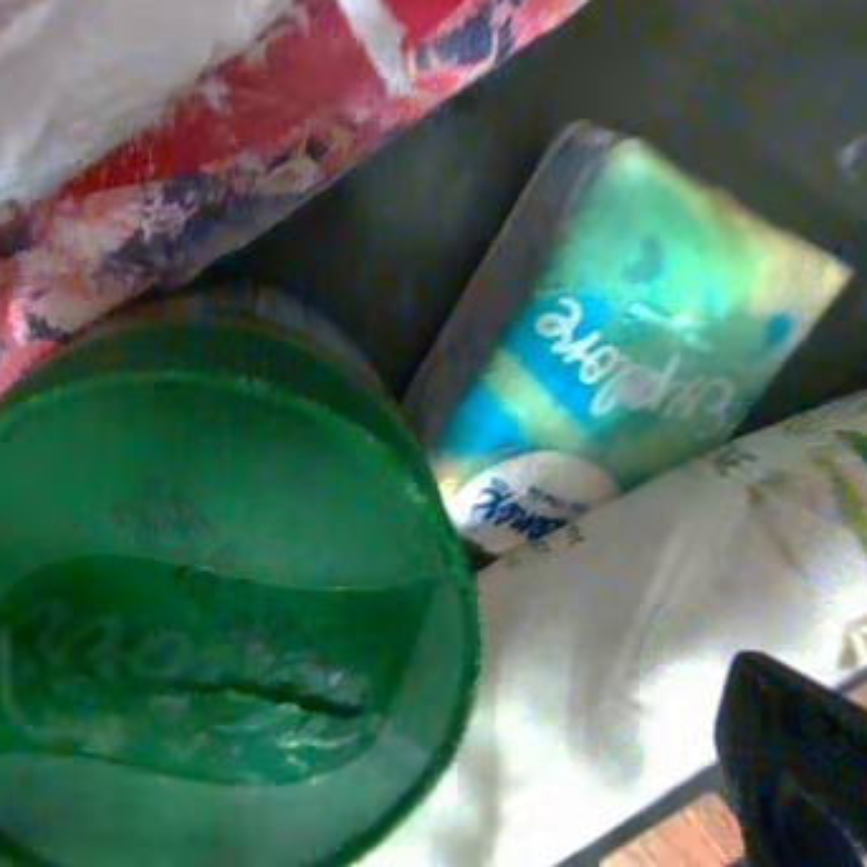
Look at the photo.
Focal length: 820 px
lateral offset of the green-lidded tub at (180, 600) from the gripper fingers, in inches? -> left 0.5
